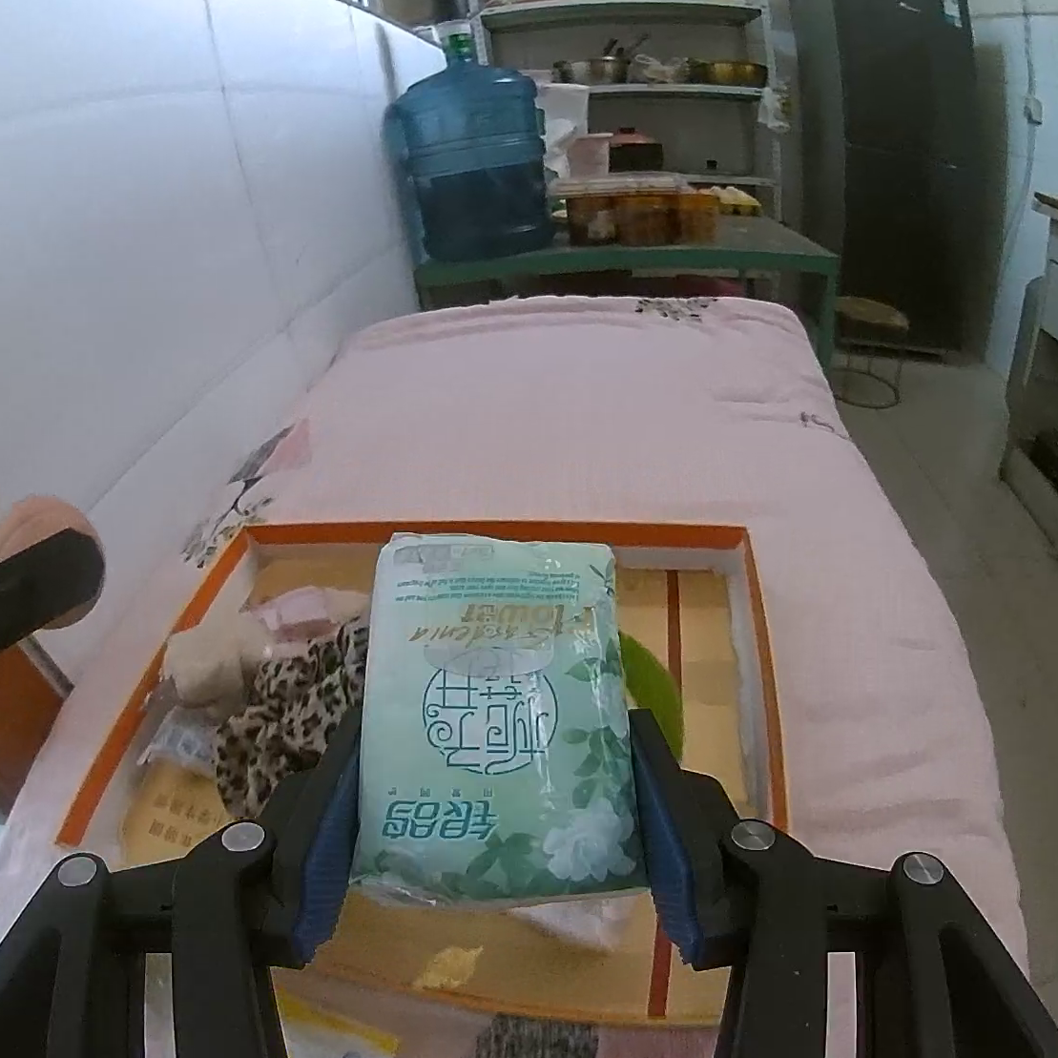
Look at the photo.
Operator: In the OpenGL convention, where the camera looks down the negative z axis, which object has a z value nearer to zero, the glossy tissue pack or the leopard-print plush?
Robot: the glossy tissue pack
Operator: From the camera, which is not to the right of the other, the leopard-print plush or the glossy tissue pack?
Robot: the leopard-print plush
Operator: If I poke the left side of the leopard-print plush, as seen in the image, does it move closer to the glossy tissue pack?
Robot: yes
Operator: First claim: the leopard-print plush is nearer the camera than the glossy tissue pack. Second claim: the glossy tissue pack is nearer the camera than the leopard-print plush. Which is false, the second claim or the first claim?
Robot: the first claim
